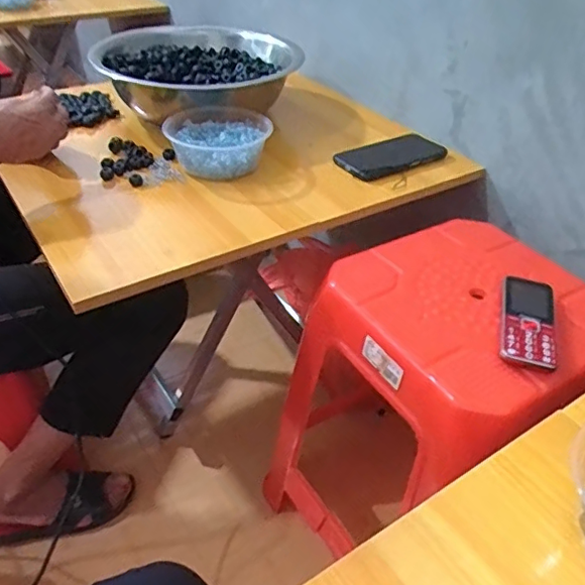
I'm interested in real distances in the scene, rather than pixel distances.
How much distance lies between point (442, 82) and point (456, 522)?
26.05 inches

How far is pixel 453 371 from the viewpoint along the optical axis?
546 mm

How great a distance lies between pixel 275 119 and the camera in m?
0.935

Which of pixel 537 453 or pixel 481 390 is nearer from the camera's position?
pixel 537 453

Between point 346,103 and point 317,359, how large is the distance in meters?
0.477

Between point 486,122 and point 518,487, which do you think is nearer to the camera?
point 518,487

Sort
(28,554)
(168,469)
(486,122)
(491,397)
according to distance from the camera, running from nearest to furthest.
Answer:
(491,397) < (486,122) < (28,554) < (168,469)

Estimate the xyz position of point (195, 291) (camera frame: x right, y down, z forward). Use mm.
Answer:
(-206, -1, 1195)

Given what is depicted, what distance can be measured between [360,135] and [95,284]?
0.544 m

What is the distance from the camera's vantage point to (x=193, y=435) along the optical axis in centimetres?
106.7

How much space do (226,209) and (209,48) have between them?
1.359 feet

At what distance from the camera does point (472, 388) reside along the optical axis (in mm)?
535

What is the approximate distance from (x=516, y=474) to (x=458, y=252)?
345 millimetres

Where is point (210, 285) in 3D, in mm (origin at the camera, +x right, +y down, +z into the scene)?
(-176, -14, 1210)

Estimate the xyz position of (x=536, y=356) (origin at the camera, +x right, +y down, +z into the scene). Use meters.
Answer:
(0.232, 0.061, 0.537)

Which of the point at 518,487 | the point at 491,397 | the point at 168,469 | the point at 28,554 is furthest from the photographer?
the point at 168,469

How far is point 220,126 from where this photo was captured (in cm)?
79.6

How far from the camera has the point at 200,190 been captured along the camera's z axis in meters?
0.763

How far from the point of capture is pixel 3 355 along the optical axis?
0.746m

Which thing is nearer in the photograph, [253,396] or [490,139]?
[490,139]

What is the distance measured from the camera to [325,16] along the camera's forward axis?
101.2 centimetres

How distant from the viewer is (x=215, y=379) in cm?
118.4

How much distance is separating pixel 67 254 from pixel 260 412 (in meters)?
0.561
